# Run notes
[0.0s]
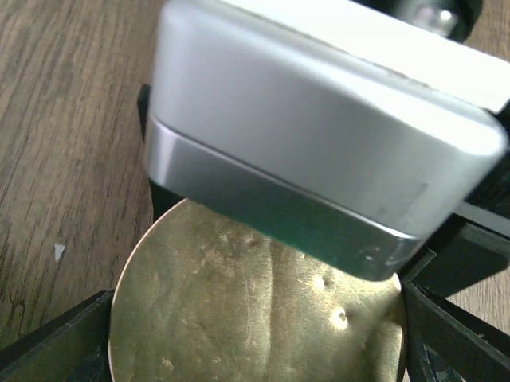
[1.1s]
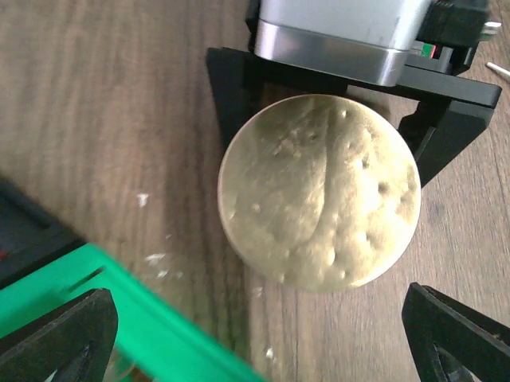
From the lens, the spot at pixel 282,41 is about 8.6cm away.
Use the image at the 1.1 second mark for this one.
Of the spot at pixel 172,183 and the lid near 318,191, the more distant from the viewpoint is the spot at pixel 172,183.
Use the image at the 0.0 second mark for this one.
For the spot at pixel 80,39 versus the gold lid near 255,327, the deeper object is the spot at pixel 80,39.
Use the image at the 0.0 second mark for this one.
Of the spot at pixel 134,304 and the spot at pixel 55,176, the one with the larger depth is the spot at pixel 55,176.
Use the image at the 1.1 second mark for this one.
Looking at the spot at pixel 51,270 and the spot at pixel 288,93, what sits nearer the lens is the spot at pixel 51,270.
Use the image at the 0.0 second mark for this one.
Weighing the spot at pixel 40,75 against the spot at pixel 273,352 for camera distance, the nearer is the spot at pixel 273,352.
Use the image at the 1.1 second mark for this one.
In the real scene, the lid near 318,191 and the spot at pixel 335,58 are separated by 5.4cm, point to point.
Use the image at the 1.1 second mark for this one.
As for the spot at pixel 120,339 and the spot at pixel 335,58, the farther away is the spot at pixel 120,339.
